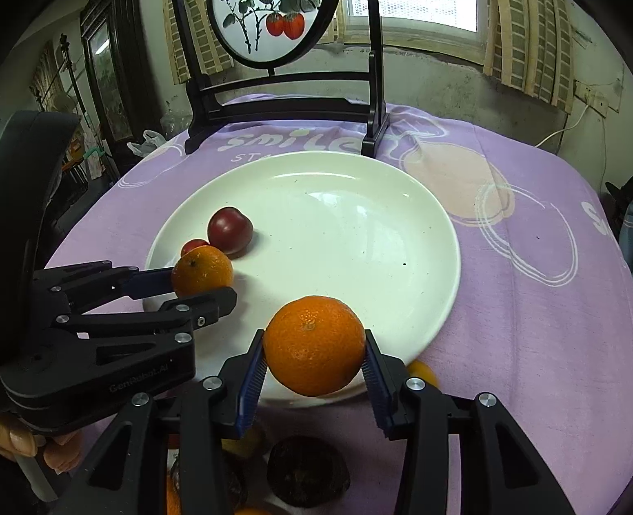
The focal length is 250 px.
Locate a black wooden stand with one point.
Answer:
(280, 104)

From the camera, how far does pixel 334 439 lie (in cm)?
12.1

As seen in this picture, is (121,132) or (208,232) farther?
(121,132)

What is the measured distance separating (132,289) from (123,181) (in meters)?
0.384

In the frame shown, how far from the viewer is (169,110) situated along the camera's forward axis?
3.828 feet

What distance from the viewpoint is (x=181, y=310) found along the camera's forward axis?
10.6 centimetres

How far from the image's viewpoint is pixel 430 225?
0.641 ft

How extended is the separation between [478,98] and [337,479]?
3.493ft

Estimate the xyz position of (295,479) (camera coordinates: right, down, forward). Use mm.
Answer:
(-11, 111, 90)

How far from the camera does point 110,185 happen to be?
1365 mm

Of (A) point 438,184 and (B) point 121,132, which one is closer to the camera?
(A) point 438,184

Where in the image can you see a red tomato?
(194, 244)

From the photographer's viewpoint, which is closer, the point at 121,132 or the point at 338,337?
the point at 338,337

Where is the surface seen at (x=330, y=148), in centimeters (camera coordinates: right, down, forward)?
(1.9, -15.1, 32.7)

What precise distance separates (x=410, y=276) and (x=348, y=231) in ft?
0.223

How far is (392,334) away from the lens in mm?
148

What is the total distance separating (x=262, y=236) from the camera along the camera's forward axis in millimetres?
228

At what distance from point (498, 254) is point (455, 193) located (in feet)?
0.297

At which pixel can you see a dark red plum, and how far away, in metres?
(230,230), 0.192 metres

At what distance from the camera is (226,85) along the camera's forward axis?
358mm

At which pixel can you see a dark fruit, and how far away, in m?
(307,470), 0.093 m
